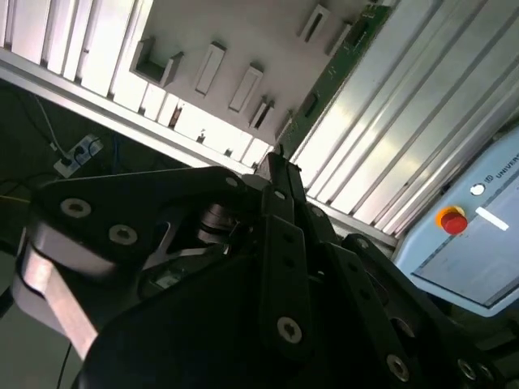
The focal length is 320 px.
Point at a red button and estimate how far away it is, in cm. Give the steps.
Location: (455, 223)
Opposite edges: (445, 214), (462, 231)
Size in pixels = √((462 - 445)² + (231 - 214)²) = 24 px
Physical size ≈ 3.0 cm
Distance from the camera = focal length · physical size / size in pixels = 320 · 3.0 / 24 = 40.0 cm
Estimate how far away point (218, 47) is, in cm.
34.2
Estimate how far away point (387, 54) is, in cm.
35.9
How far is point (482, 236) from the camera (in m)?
0.447
